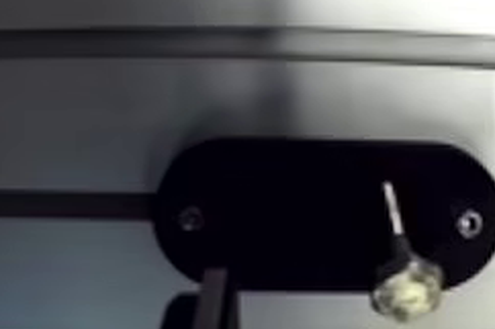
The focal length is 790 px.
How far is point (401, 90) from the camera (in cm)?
22.7
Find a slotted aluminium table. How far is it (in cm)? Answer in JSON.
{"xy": [41, 92], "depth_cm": 22.4}
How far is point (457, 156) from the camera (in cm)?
22.7
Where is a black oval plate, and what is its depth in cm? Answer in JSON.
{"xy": [287, 215], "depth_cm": 22.5}
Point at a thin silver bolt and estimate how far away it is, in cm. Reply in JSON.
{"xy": [403, 260], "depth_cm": 19.4}
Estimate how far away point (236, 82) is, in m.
0.23
